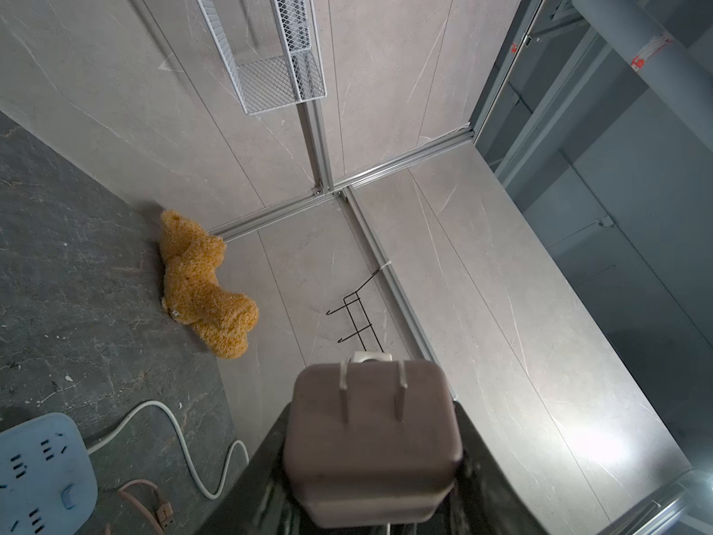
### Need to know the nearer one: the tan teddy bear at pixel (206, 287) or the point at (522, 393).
the tan teddy bear at pixel (206, 287)

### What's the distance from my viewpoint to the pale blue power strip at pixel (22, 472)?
0.255 m

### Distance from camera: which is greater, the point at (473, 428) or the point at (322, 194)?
the point at (322, 194)

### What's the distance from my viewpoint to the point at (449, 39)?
0.623 m

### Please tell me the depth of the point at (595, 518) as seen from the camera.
0.657 m

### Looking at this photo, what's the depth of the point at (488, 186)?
0.914 m

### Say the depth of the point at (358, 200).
0.893 m

